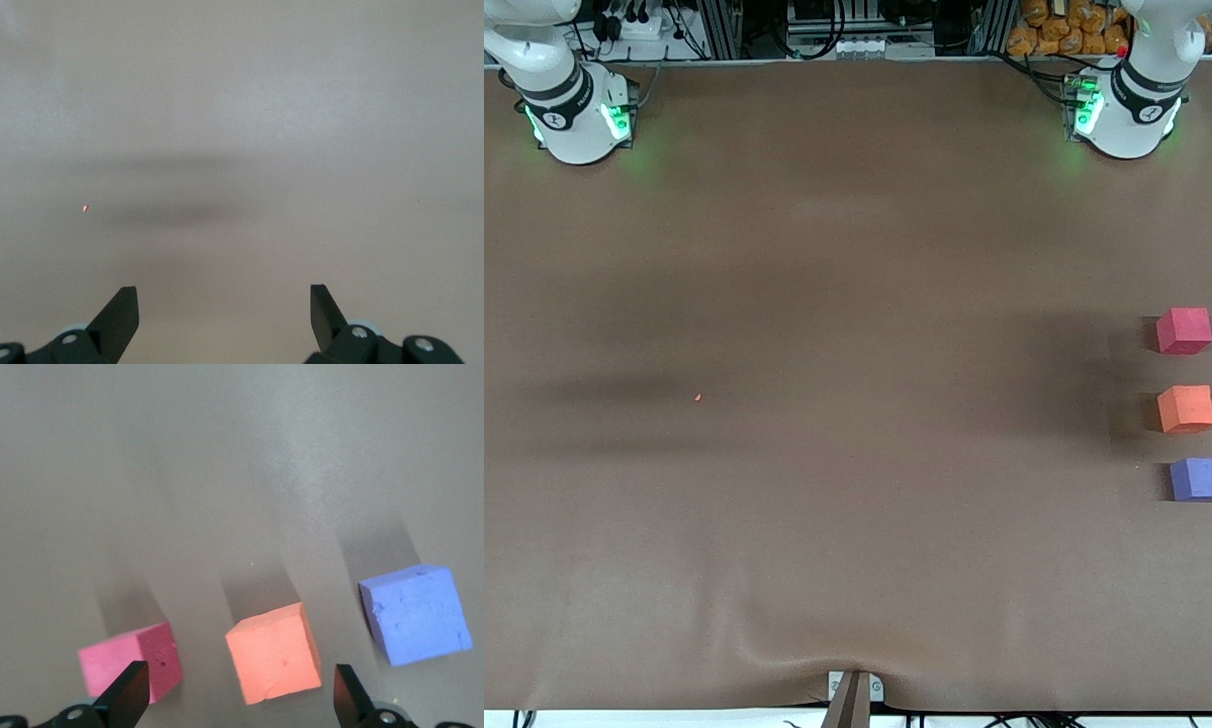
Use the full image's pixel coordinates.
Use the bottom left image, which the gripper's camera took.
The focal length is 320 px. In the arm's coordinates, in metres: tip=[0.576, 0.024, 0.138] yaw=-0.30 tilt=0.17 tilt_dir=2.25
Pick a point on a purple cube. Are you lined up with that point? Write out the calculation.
Purple cube: pixel (416, 613)
Where the gripper would land: (264, 641)
Offset right in the picture ≈ 0.113 m
Offset up in the picture ≈ 0.023 m
Picture right, in the arm's axes = (cos(yaw), sin(yaw)) = (cos(-0.30), sin(-0.30)) = (0.955, -0.296)
Picture up, in the arm's axes = (-sin(yaw), cos(yaw)) = (0.296, 0.955)
Move = offset right × picture right + offset up × picture up = 0.113 × (0.955, -0.296) + 0.023 × (0.296, 0.955) = (0.115, -0.011) m
Target = tip + move = (0.576, 0.024) + (0.115, -0.011) = (0.691, 0.013) m
Distance to move = √(0.115² + (-0.011)²) = 0.116 m
Lined up (within 0.02 m)? 0.116 ≥ 0.02, so no
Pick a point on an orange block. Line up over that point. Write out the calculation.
Orange block: pixel (274, 652)
Where the gripper would land: (264, 641)
Offset right in the picture ≈ 0.007 m
Offset up in the picture ≈ -0.008 m
Picture right, in the arm's axes = (cos(yaw), sin(yaw)) = (cos(-0.30), sin(-0.30)) = (0.955, -0.296)
Picture up, in the arm's axes = (-sin(yaw), cos(yaw)) = (0.296, 0.955)
Move = offset right × picture right + offset up × picture up = 0.007 × (0.955, -0.296) + (-0.008) × (0.296, 0.955) = (0.004, -0.010) m
Target = tip + move = (0.576, 0.024) + (0.004, -0.010) = (0.580, 0.014) m
Distance to move = √(0.004² + (-0.010)²) = 0.011 m
Lined up before moving (within 0.02 m)? 0.011 < 0.02, so yes
